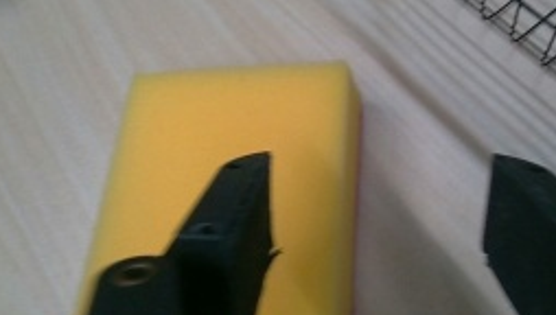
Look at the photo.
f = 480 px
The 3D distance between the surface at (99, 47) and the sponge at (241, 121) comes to 0.097 meters.
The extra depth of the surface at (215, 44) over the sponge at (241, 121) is 0.047 meters.
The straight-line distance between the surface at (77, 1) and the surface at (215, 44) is 0.076 meters.
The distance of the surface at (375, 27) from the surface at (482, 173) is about 0.066 meters.
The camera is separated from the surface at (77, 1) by 0.219 meters.
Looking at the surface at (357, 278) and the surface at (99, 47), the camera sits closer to the surface at (357, 278).
